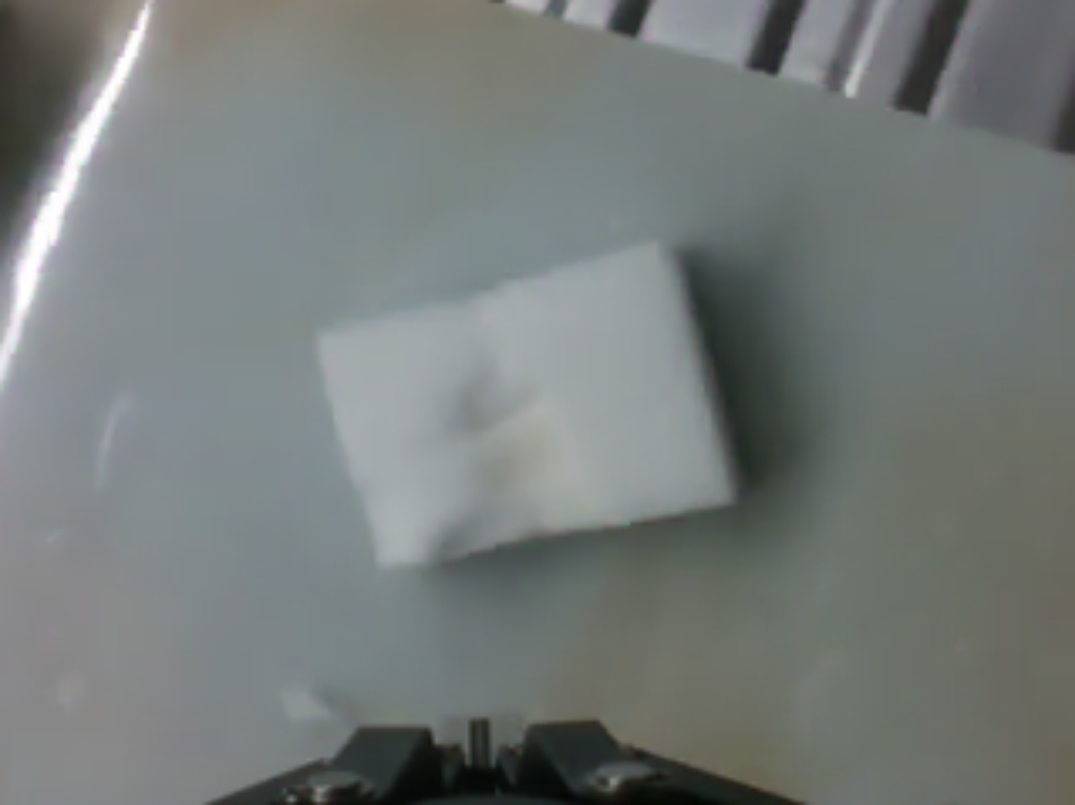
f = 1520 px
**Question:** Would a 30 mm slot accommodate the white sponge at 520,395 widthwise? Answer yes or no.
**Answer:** no

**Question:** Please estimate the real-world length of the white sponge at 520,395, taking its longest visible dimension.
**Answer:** 100 mm

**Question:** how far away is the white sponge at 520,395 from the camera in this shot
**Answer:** 398 mm

